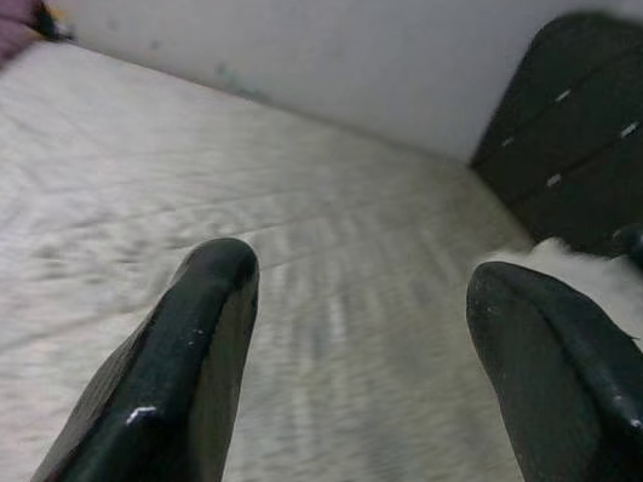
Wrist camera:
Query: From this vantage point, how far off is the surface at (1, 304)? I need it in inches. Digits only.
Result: 22
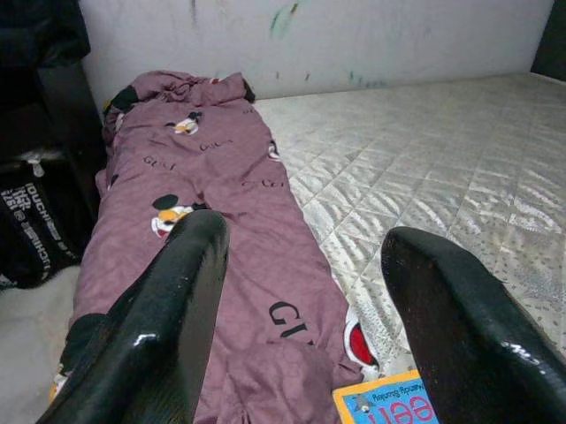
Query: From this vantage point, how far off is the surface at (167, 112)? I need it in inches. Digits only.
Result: 45
